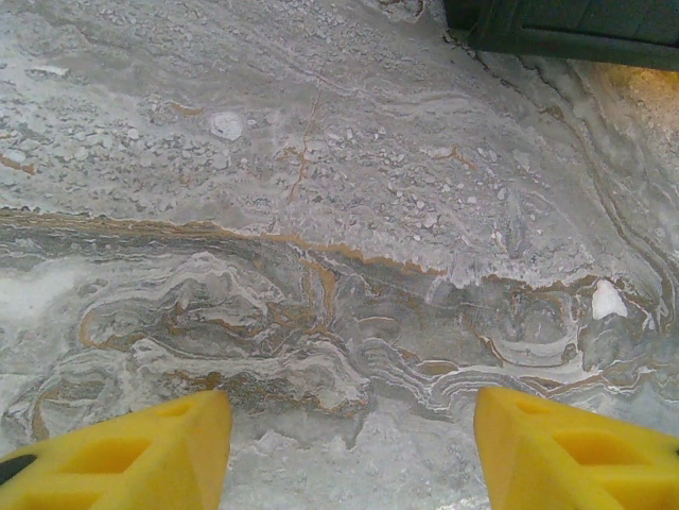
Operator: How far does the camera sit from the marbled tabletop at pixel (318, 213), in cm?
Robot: Approximately 14.9 cm.
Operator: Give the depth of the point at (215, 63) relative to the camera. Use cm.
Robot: Approximately 14.4 cm.
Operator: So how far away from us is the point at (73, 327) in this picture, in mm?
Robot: Approximately 119 mm.
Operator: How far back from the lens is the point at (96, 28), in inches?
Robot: Approximately 5.2 in.
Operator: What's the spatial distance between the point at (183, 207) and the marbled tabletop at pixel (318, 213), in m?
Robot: Approximately 0.045 m.
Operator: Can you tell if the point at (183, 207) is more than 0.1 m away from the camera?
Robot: Yes.
